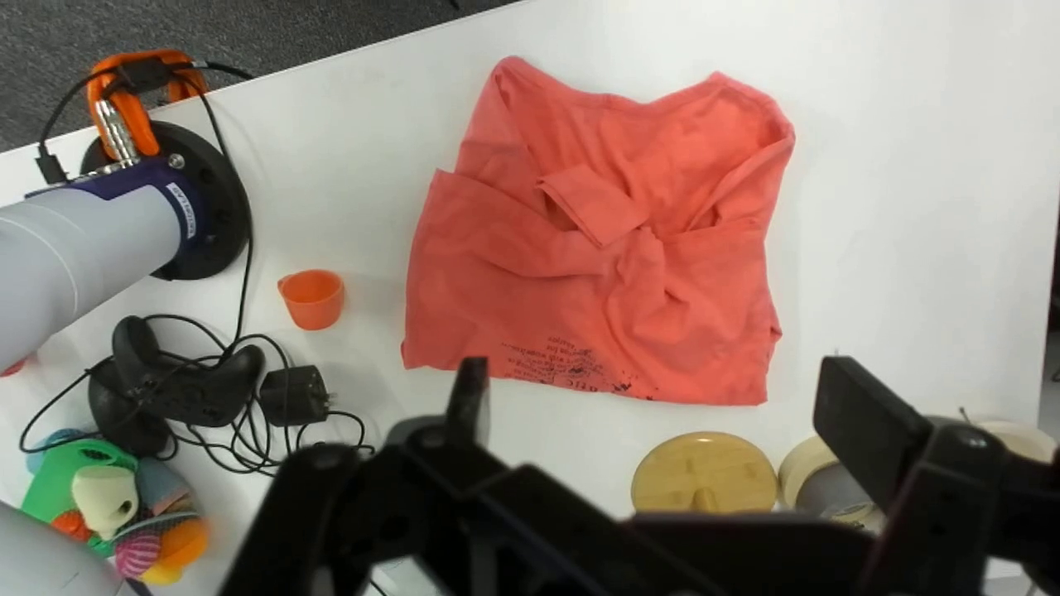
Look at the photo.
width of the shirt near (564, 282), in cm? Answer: 32.5 cm
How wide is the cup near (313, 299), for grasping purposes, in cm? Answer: 5.6 cm
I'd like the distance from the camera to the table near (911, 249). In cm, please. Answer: 57.9 cm
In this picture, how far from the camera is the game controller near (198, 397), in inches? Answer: 25.5 in
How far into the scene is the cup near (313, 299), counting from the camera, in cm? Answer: 61.8 cm
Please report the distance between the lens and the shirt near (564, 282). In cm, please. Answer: 59.8 cm
